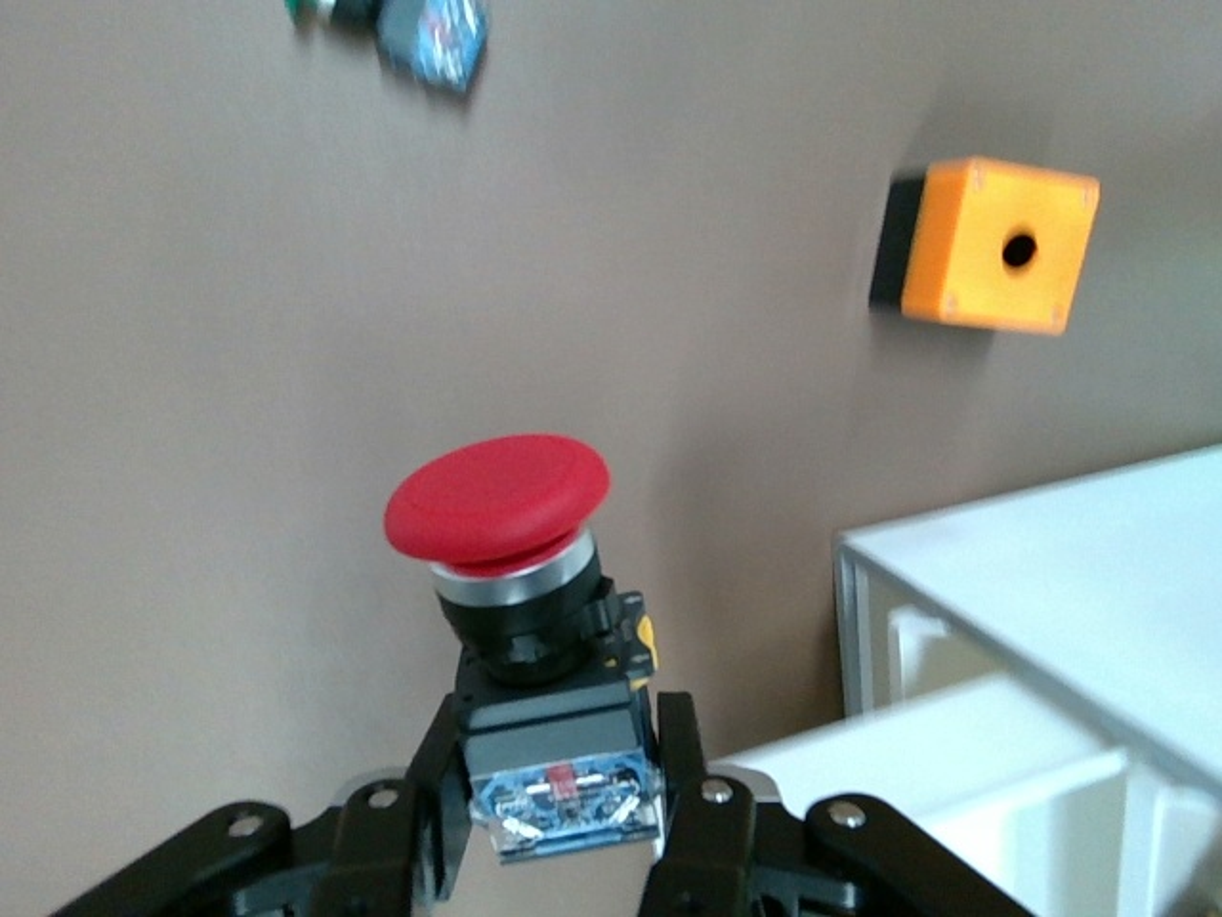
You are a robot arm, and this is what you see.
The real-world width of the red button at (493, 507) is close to 0.04 meters.
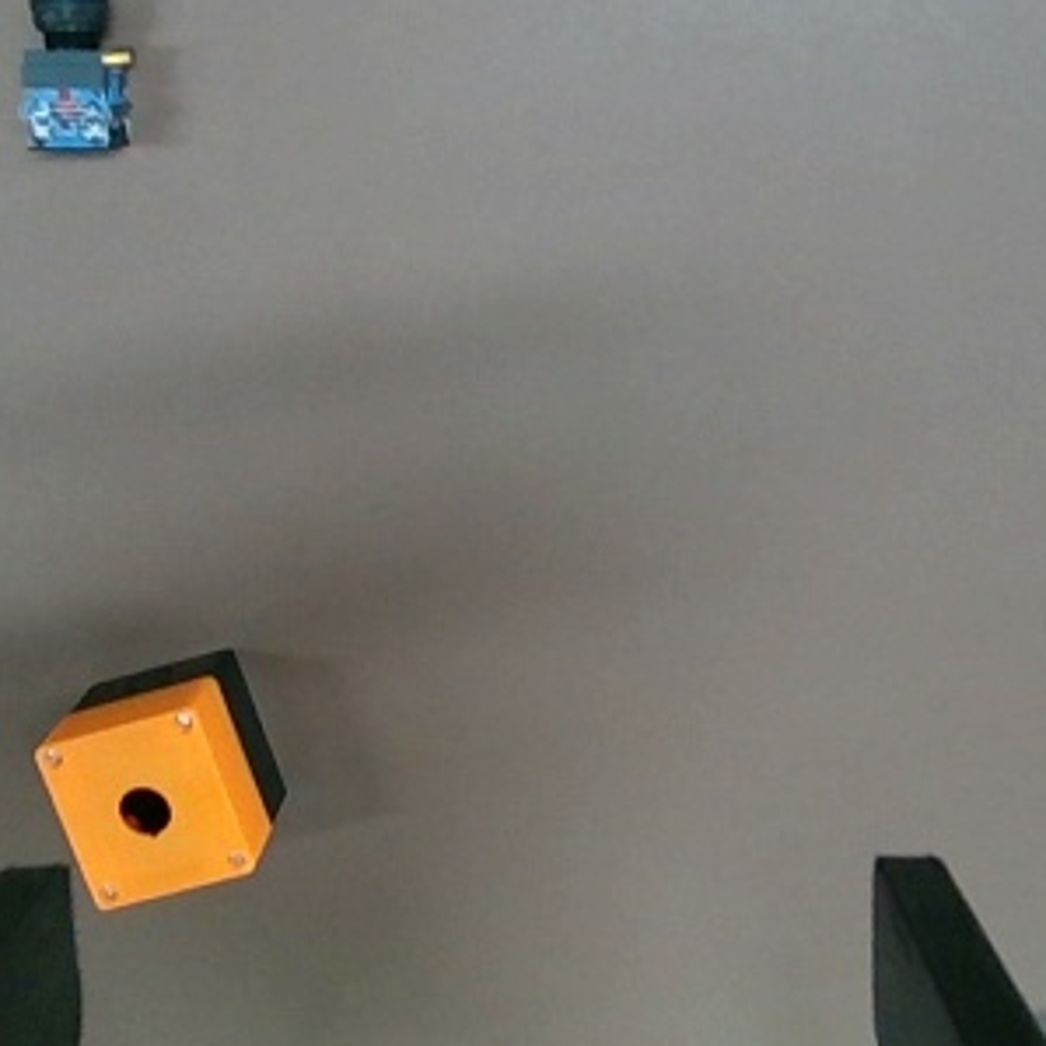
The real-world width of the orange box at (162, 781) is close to 0.09 meters.
